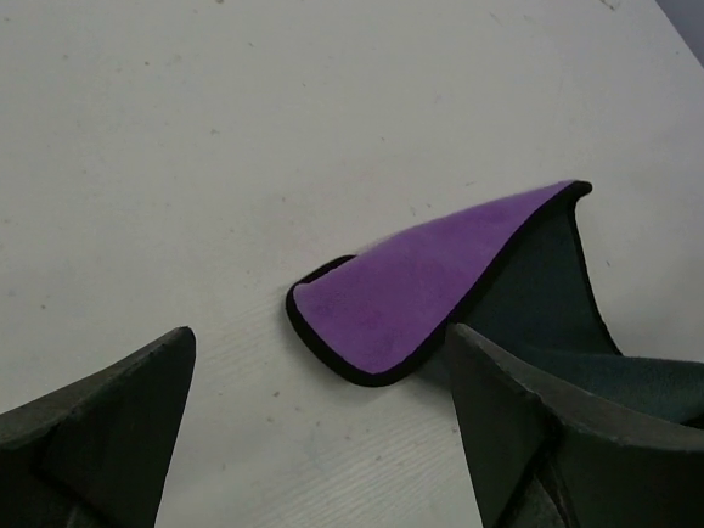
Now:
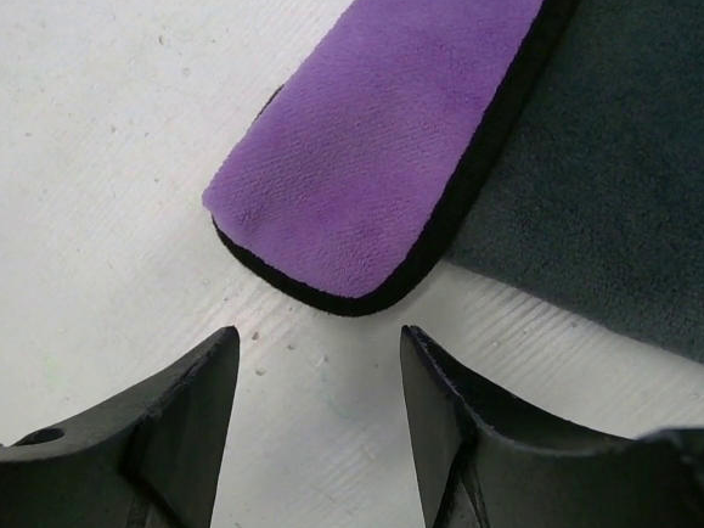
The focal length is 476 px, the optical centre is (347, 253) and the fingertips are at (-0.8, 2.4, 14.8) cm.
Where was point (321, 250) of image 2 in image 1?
[358, 341]
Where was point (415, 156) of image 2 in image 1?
[420, 313]
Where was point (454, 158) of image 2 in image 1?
[437, 321]
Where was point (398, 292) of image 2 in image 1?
[391, 379]
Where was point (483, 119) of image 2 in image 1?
[453, 309]
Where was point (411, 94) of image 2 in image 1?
[425, 284]
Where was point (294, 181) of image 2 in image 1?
[354, 301]
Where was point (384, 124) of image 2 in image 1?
[409, 293]
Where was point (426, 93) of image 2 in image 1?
[432, 287]
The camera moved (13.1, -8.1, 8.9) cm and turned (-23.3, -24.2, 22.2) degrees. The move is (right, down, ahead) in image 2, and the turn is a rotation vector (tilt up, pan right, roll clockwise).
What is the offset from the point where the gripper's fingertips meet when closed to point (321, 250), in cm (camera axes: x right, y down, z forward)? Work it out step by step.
Same point in image 1: (358, 341)
Lens distortion: small
Corrected for the turn = (358, 341) rotated by (23.3, 24.2, -22.2) degrees = (571, 89)
Disparity in x = 571 - 321 = 250 px
Pixels from centre = 571 - 347 = 224 px
Depth = (focal length × move right - pixels from centre × move ahead) / disparity = (476 × 13.1 - 224 × 8.9) / 250 = (6235.6 - 1993.6) / 250 = 4242 / 250 = 17.0 cm
Right of the camera = (x - centre x) × depth / focal length = (321 - 347) × 17.0 / 476 = -0.9 cm
Down from the camera = (y - centre y) × depth / focal length = (250 - 253) × 17.0 / 476 = -0.1 cm
Offset = (right, down, depth) - fingertips = (-0.9, -0.1, 17.0) - (-0.8, 2.4, 14.8) = (-0.1, -2.5, 2.2) cm
Between the fingers? no
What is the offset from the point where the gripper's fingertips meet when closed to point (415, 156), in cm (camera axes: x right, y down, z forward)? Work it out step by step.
Same point in image 1: (420, 313)
Lens distortion: small
Corrected for the turn = (420, 313) rotated by (23.3, 24.2, -22.2) degrees = (642, 23)
Disparity in x = 642 - 415 = 227 px
Pixels from centre = 642 - 347 = 295 px
Depth = (focal length × move right - pixels from centre × move ahead) / disparity = (476 × 13.1 - 295 × 8.9) / 227 = (6235.6 - 2625.5) / 227 = 3610.1 / 227 = 15.9 cm
Right of the camera = (x - centre x) × depth / focal length = (415 - 347) × 15.9 / 476 = 2.3 cm
Down from the camera = (y - centre y) × depth / focal length = (156 - 253) × 15.9 / 476 = -3.2 cm
Offset = (right, down, depth) - fingertips = (2.3, -3.2, 15.9) - (-0.8, 2.4, 14.8) = (3.1, -5.6, 1.1) cm
Between the fingers? no
